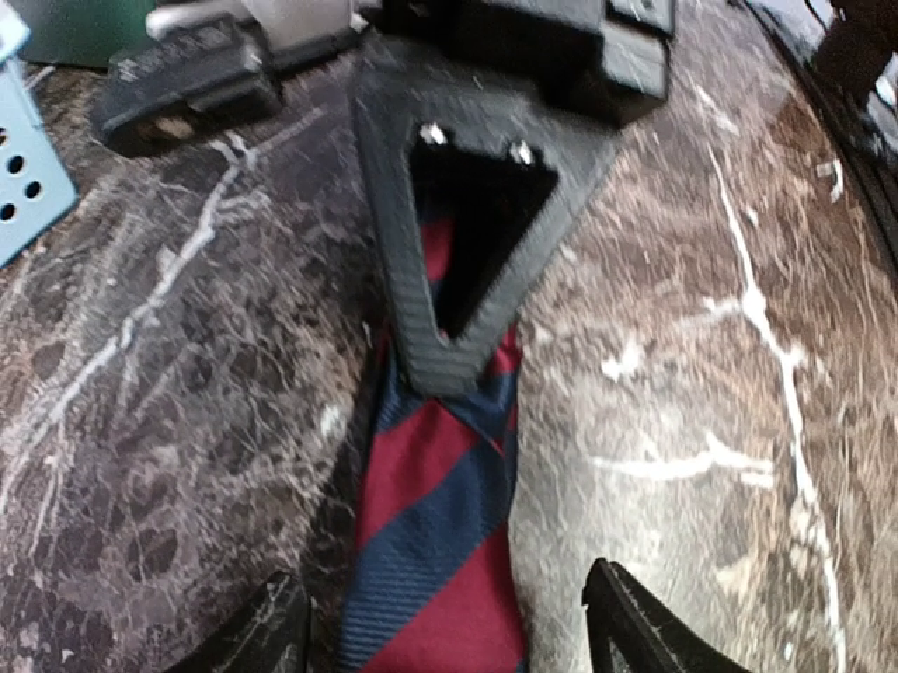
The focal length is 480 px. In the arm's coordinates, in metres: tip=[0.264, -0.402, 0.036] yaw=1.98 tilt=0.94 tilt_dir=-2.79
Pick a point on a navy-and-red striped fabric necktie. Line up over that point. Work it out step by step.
Navy-and-red striped fabric necktie: at (431, 603)
Where the gripper would land: (448, 593)
Offset right in the picture ≈ -0.003 m
Offset up in the picture ≈ -0.002 m
Picture right, in the arm's axes = (cos(yaw), sin(yaw)) = (cos(1.98), sin(1.98)) = (-0.398, 0.917)
Picture up, in the arm's axes = (-sin(yaw), cos(yaw)) = (-0.917, -0.398)
Move = offset right · picture right + offset up · picture up = -0.003 · (-0.398, 0.917) + (-0.002) · (-0.917, -0.398) = (0.003, -0.002) m
Goal = tip + move = (0.264, -0.402) + (0.003, -0.002) = (0.267, -0.404) m
Distance to move = √(0.003² + (-0.002)²) = 0.004 m
Lined up before moving (within 0.02 m)? 0.004 < 0.02, so yes
